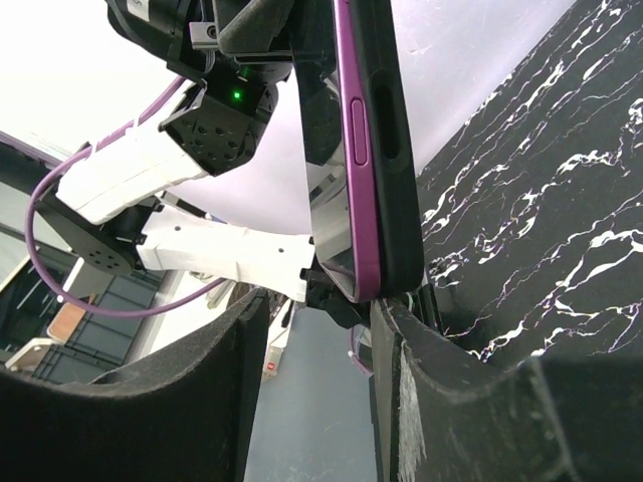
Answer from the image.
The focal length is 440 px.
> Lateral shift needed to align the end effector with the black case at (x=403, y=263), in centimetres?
Right: 2.6 centimetres.
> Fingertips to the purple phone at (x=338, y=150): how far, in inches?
2.0 inches.
